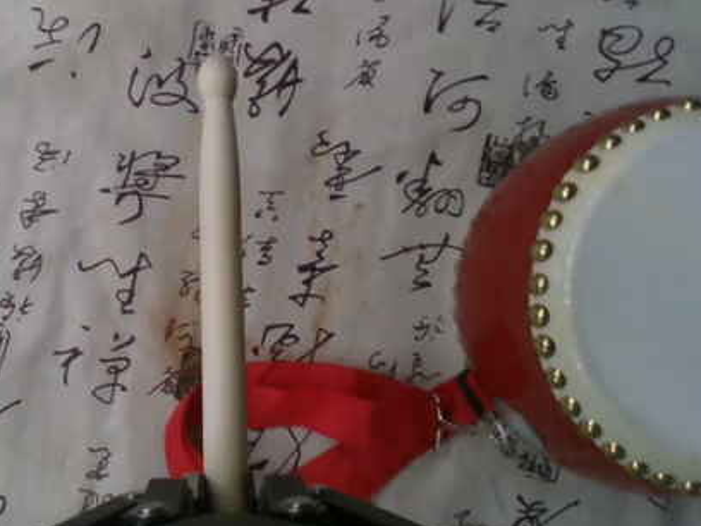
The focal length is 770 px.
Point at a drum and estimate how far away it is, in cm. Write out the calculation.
Position in the image: (621, 286)
Edges: (619, 109), (619, 487)
Size in pixels = 487 − 109 = 378 px
Physical size ≈ 16.3 cm
Depth = focal length × physical size / size in pixels = 770 × 16.3 / 378 = 33.2 cm
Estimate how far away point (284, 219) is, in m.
0.423
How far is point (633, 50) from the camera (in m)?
0.429
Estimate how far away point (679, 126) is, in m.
0.317
